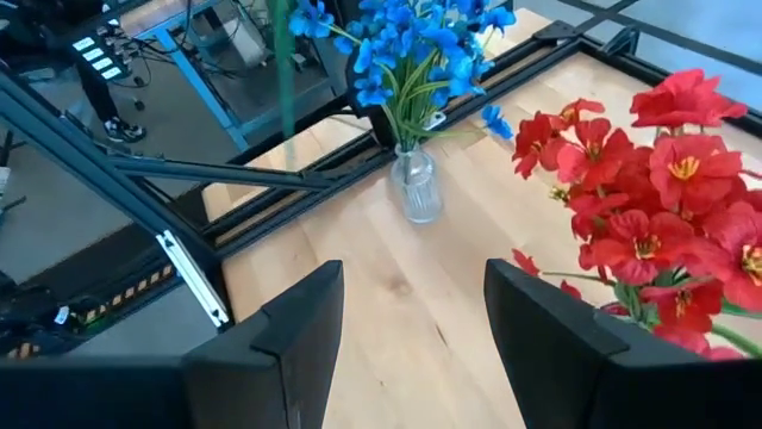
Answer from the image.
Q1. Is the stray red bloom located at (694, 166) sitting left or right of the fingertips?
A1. I'd say right.

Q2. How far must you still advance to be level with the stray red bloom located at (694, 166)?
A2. It's 6.4 centimeters.

